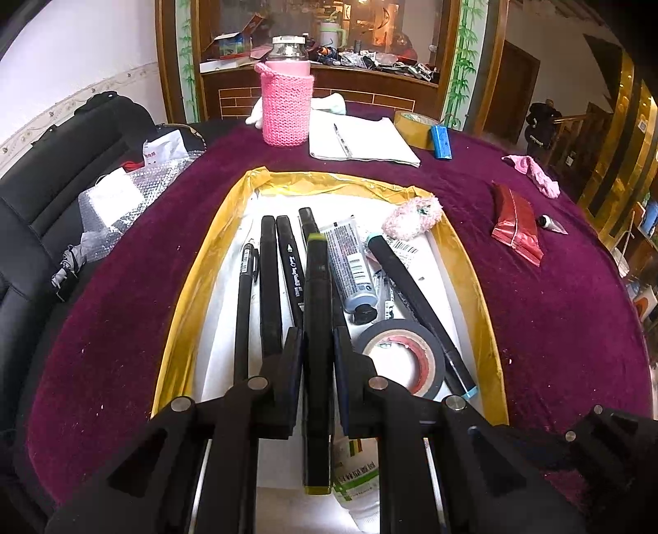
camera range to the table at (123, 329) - 15.9 centimeters
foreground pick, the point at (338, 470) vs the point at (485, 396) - The point at (338, 470)
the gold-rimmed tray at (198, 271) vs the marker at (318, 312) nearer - The marker
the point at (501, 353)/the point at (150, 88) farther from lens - The point at (150, 88)
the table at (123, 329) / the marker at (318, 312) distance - 16.4 centimeters
